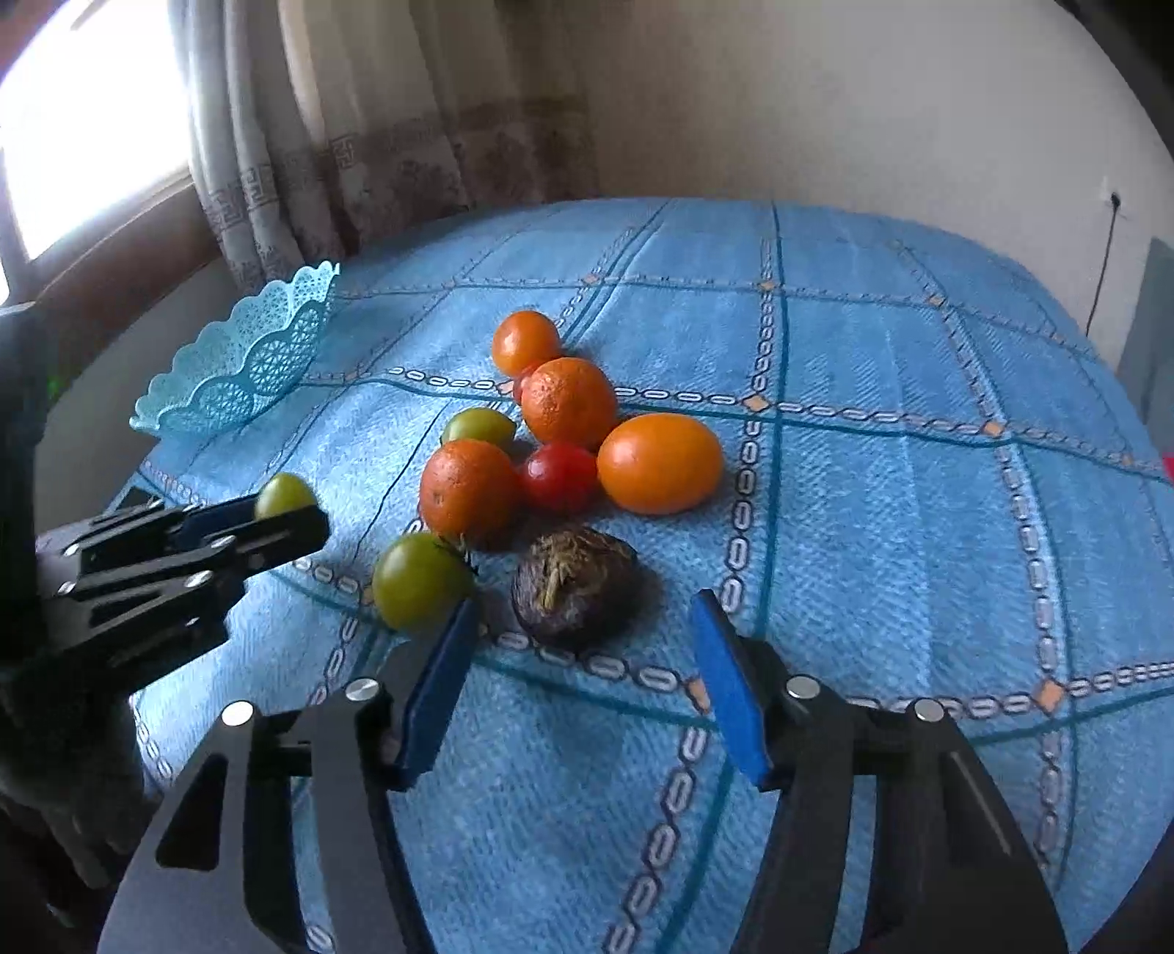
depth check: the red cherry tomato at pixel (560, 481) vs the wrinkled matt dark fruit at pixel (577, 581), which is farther The red cherry tomato
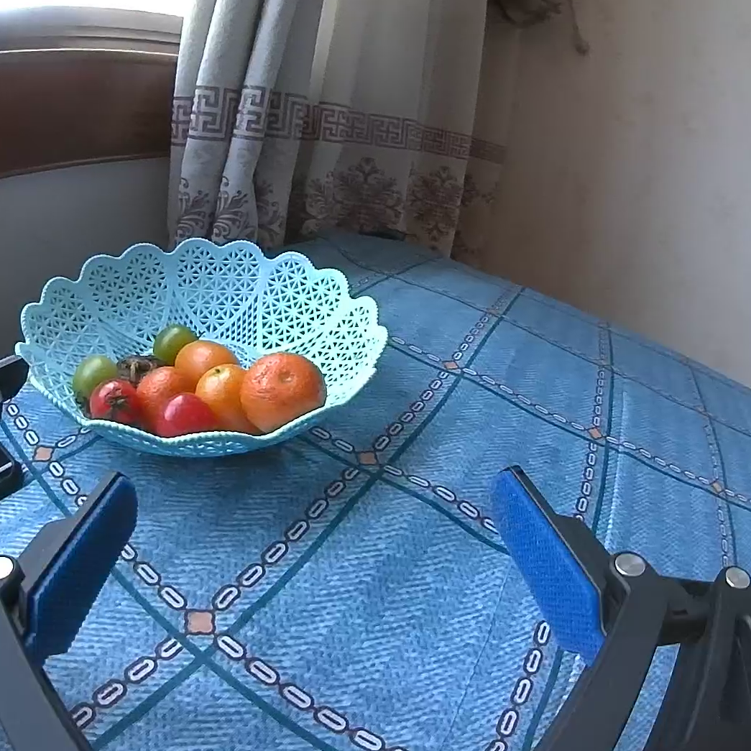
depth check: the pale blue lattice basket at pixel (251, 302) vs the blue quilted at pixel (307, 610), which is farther The pale blue lattice basket
